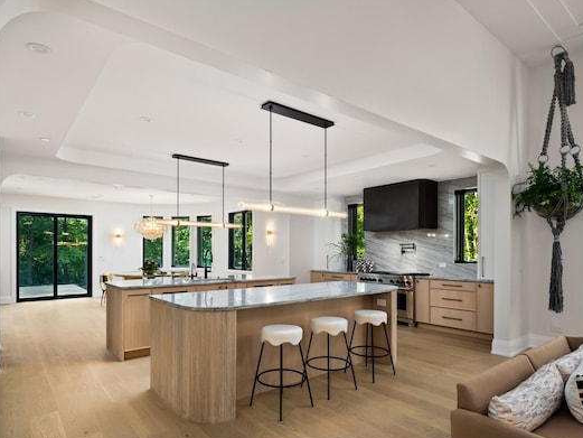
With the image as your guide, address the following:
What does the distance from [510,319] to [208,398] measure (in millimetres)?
4075

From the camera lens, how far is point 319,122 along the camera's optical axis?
4571 mm

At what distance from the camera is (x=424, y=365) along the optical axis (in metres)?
4.55

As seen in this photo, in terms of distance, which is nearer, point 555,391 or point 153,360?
point 555,391

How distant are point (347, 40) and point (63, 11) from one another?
6.40ft

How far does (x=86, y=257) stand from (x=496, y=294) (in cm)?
993

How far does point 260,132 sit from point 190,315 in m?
2.70

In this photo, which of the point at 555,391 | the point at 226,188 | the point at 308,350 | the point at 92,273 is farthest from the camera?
the point at 92,273

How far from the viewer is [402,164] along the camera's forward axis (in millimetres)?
5836

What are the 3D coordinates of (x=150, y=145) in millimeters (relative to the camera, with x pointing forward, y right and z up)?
(5520, -2015, 1054)

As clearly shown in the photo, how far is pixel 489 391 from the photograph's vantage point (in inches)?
80.8

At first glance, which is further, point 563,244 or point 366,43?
point 563,244

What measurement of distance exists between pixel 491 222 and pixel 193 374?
4790 millimetres

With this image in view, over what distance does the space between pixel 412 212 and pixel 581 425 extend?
5.00 meters

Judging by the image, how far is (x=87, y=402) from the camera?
11.1 ft

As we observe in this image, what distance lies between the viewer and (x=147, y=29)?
2028 millimetres

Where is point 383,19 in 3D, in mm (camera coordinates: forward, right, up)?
(3322, 776, 1689)

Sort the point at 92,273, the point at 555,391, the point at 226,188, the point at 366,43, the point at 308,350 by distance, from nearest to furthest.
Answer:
the point at 555,391 < the point at 366,43 < the point at 308,350 < the point at 226,188 < the point at 92,273

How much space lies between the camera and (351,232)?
915cm

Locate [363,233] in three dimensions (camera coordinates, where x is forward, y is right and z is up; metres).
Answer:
(8.64, 1.57, -0.32)

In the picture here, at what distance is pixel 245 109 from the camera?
4229 mm

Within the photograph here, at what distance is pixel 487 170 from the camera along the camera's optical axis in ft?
18.9
